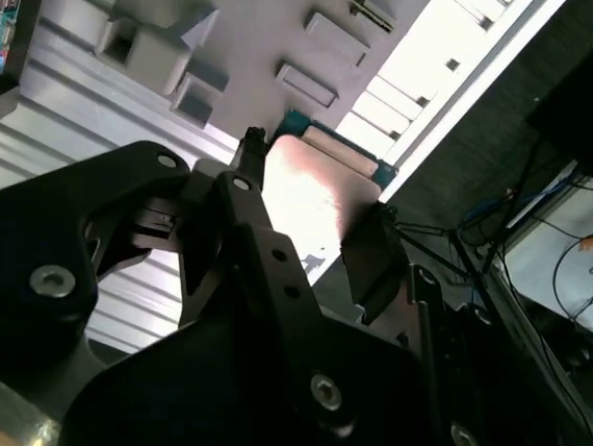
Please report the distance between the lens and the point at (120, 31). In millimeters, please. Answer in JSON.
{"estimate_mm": 326}
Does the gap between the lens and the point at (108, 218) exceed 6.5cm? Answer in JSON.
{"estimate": true}
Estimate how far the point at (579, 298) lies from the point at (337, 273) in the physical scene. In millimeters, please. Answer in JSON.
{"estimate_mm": 873}
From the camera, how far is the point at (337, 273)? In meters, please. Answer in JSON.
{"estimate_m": 1.619}
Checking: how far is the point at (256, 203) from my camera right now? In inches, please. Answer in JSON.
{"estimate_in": 4.1}
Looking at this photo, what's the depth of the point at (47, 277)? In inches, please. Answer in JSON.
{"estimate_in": 2.4}
